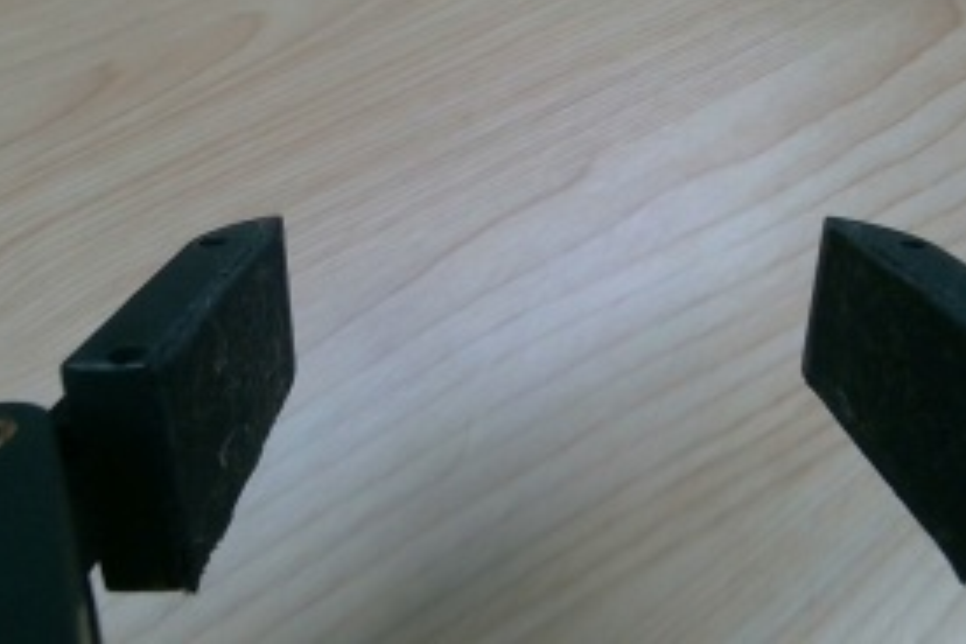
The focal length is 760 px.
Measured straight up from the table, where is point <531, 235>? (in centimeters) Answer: It's 0.0 centimeters up.
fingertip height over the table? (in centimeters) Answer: I'd estimate 5.3 centimeters.
